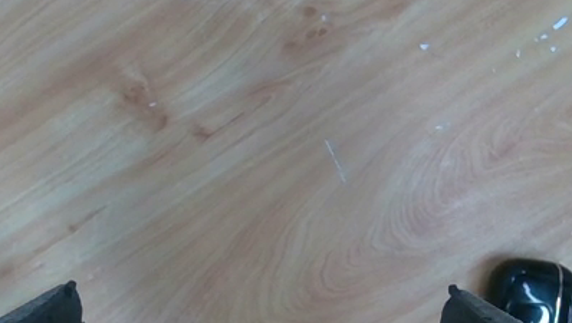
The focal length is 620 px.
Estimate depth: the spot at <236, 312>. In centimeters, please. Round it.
Looks like 30 cm.
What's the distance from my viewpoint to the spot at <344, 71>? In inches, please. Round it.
Roughly 12 in.
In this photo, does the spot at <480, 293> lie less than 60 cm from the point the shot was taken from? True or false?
True
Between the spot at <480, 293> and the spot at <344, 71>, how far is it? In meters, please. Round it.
My estimate is 0.13 m.
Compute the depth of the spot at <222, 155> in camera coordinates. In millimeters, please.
301 mm, roughly.
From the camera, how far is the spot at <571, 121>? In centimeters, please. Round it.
About 32 cm from the camera.
